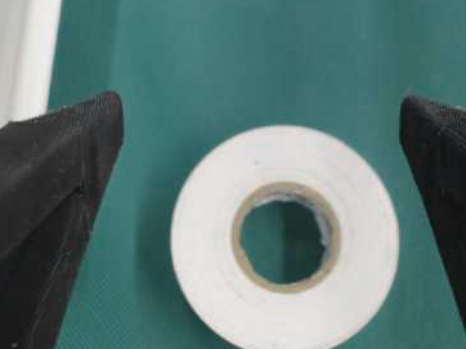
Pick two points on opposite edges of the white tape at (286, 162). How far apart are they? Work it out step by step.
Real span ≈ 7.6 cm
Edges: (170, 240), (398, 240)
Apparent span = 398 - 170 = 228 px
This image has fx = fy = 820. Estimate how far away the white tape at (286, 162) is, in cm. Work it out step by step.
Distance from the camera = focal length · real span / apparent span = 820 · 7.6 / 228 = 27.3 cm
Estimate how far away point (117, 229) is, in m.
0.289
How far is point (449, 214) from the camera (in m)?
0.140
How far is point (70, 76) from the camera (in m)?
0.305
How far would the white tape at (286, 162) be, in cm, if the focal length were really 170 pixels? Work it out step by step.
Distance from the camera = focal length · real span / apparent span = 170 · 7.6 / 228 = 5.7 cm
